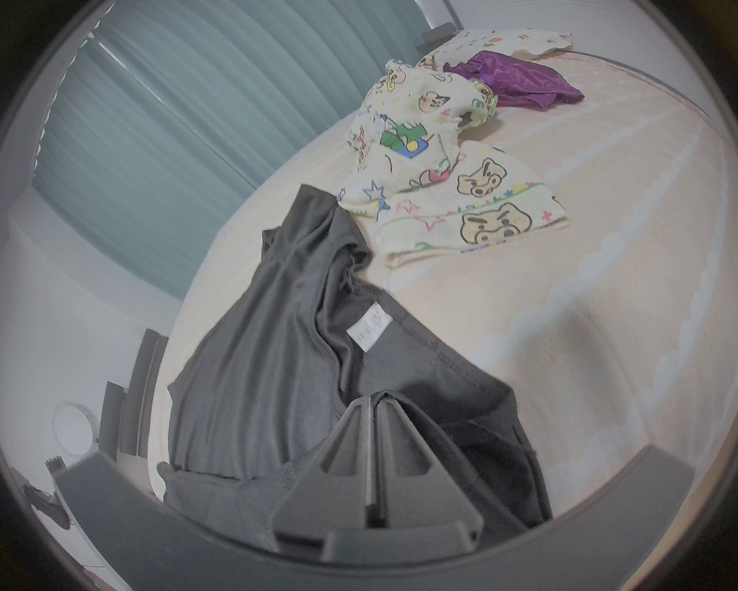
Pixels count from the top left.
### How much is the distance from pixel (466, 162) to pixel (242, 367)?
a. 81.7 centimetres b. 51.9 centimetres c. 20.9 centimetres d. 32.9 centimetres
d.

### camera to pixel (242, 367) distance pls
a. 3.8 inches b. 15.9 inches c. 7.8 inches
c.

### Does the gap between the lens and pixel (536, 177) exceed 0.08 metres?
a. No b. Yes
b.

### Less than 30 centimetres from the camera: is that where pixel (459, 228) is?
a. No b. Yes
b.

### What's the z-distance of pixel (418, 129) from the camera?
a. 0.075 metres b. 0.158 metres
b.

